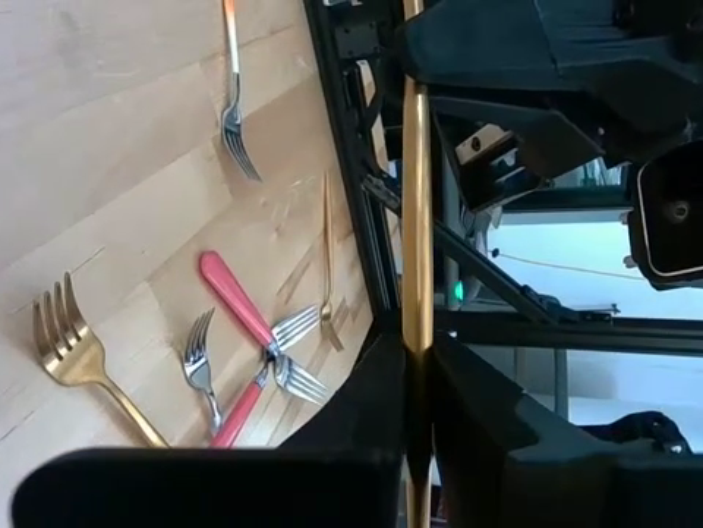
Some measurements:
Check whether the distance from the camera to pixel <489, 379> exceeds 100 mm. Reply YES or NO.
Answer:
NO
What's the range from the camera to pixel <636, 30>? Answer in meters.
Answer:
0.119 m
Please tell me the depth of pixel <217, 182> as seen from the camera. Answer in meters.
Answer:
0.331 m
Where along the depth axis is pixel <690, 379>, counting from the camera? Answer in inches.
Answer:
85.7 in
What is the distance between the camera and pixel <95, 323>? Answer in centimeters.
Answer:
24.1 cm
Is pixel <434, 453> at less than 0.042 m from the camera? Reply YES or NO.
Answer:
NO
